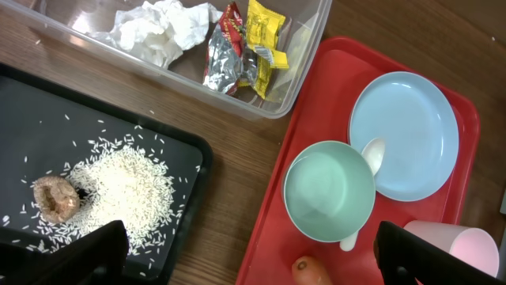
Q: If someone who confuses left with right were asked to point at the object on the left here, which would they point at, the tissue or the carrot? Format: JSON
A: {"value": "the carrot"}
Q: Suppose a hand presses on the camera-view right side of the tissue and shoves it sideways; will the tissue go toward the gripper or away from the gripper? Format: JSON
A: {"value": "away from the gripper"}
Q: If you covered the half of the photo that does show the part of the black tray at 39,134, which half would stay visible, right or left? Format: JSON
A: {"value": "right"}
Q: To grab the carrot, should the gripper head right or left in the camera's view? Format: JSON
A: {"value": "right"}
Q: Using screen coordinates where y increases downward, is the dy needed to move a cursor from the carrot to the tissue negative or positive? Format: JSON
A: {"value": "negative"}
